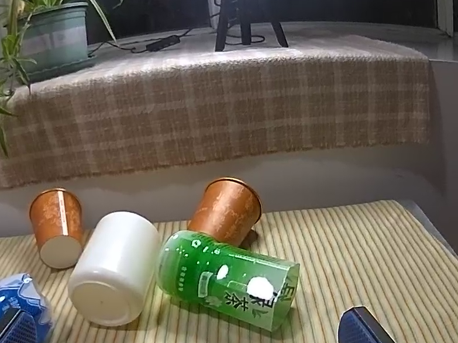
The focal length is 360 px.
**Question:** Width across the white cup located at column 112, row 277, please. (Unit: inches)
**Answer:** 2.7 inches.

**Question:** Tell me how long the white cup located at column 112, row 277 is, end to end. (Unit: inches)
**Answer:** 4.4 inches.

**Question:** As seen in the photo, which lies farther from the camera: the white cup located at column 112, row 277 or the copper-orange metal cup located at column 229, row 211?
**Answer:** The copper-orange metal cup.

